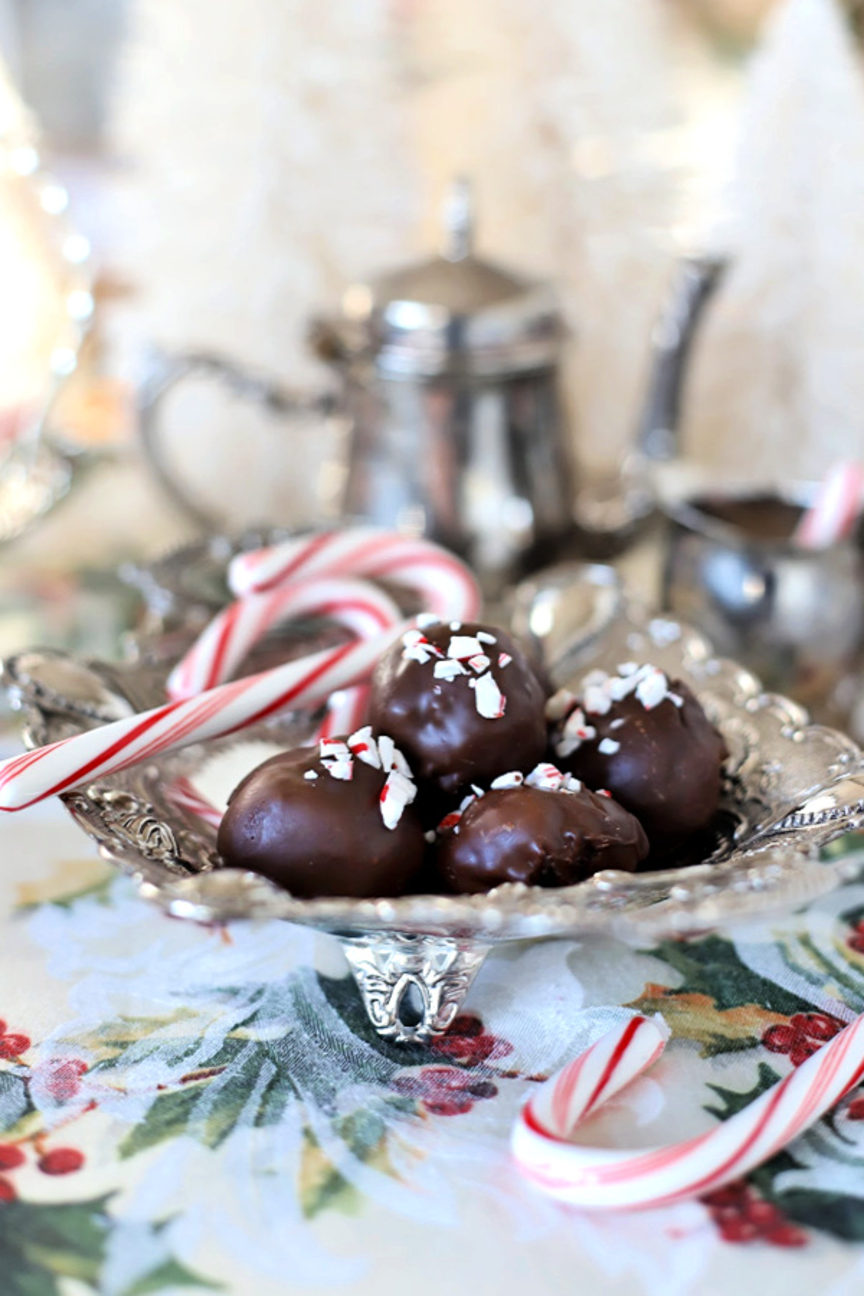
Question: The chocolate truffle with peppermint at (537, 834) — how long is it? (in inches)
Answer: 1.3 inches.

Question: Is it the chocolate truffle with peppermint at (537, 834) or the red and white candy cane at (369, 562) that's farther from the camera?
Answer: The red and white candy cane.

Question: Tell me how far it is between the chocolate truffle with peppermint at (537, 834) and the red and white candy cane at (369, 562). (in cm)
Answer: 11.8 centimetres.

